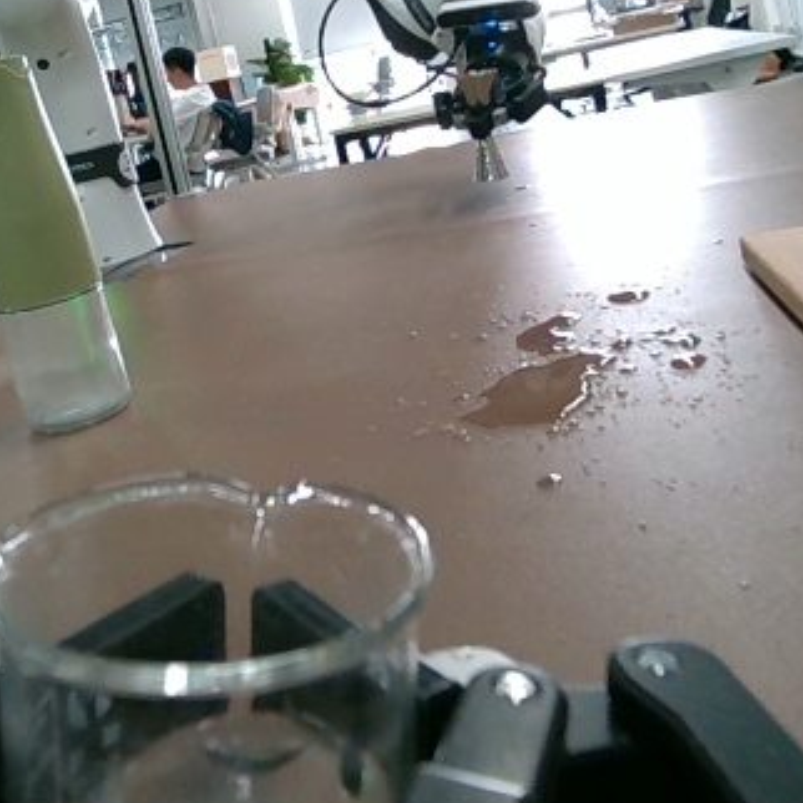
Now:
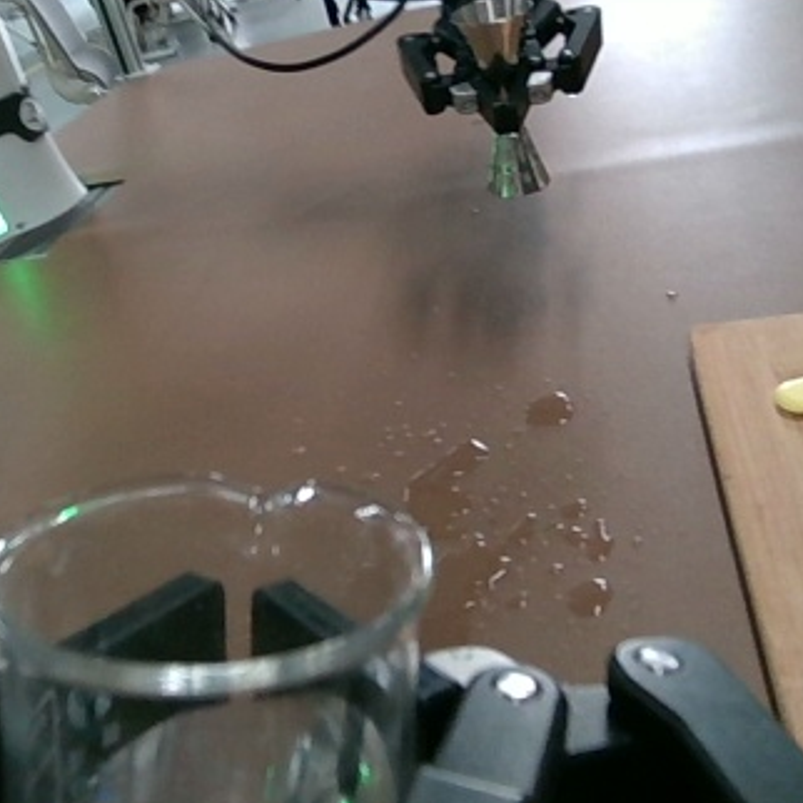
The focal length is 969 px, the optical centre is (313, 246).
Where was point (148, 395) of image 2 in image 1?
[259, 327]
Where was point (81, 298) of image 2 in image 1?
[174, 295]
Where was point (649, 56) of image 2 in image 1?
[667, 149]
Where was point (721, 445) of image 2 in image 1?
[781, 275]
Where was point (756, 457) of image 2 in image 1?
out of view
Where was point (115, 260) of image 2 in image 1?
[200, 277]
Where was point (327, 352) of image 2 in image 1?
[420, 294]
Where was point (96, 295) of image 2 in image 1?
[188, 292]
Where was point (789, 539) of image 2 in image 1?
out of view
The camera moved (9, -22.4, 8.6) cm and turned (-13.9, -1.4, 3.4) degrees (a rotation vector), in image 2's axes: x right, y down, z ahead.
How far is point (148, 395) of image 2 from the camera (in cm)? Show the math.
Match in image 1: (259, 327)
Lens distortion: small
Corrected for the turn = (259, 327) rotated by (13.9, 1.4, -3.4) degrees = (280, 93)
Shift in y = 93 - 395 = -302 px
Pixels from centre = 93 - 246 = -153 px
Depth = (focal length * move down - pixels from centre * move ahead) / shift = (969 * (-22.4) - (-153) * 8.6) / (-302) = (-21705.6 - (-1315.8)) / (-302) = -20389.8 / (-302) = 67.5 cm
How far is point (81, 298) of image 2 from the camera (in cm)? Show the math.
Match in image 1: (174, 295)
Lens distortion: small
Corrected for the turn = (174, 295) rotated by (13.9, 1.4, -3.4) degrees = (192, 66)
Shift in y = 66 - 298 = -232 px
Pixels from centre = 66 - 246 = -180 px
Depth = (focal length * move down - pixels from centre * move ahead) / shift = (969 * (-22.4) - (-180) * 8.6) / (-232) = (-21705.6 - (-1548)) / (-232) = -20157.6 / (-232) = 86.9 cm
